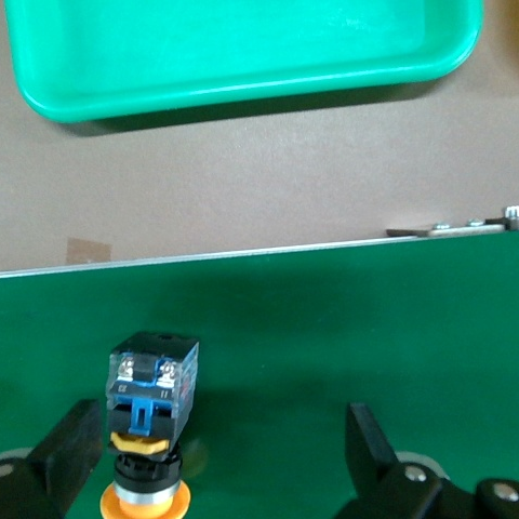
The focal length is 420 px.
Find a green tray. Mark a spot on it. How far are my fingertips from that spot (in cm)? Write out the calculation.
Where the fingertips would meet: at (227, 413), depth ≈ 16.4 cm
Green tray: at (106, 58), depth ≈ 25.1 cm
Ahead = object depth − fingertip depth = 25.1 − 16.4 = 8.7 cm
Right of the fingertips ≈ -7.9 cm
Down from the fingertips ≈ -18.2 cm
Distance = √(ahead² + right² + down²) = √(8.7² + (-7.9)² + (-18.2)²) = 21.7 cm
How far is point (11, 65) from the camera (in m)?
0.258
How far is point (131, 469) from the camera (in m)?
0.162
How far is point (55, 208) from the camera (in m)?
0.265
